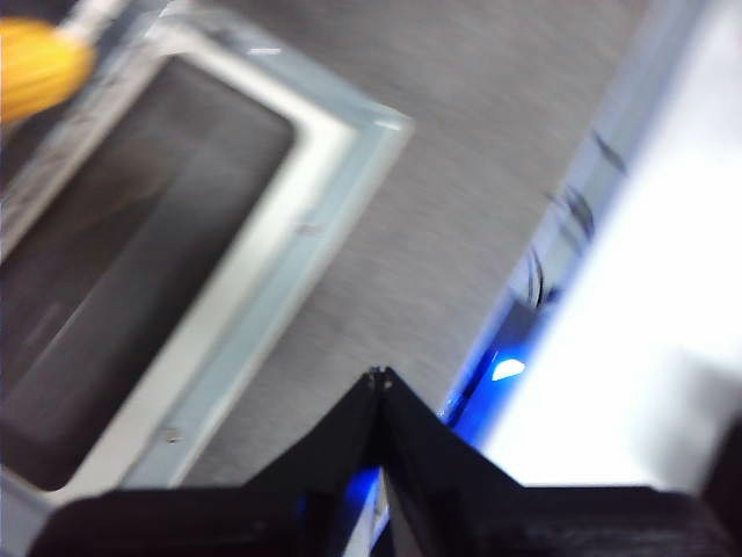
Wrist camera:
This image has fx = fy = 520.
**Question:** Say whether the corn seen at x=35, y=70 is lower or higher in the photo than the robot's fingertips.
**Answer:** The corn seen at x=35, y=70 is higher in the photo.

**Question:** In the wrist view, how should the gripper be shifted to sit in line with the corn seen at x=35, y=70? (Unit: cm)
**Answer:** The move is 16.2 cm left and 7.6 cm up.

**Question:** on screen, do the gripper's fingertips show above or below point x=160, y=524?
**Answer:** The gripper's fingertips appear above point x=160, y=524 in the picture.

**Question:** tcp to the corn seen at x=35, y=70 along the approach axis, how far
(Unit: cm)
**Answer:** Close to 15.9 cm.

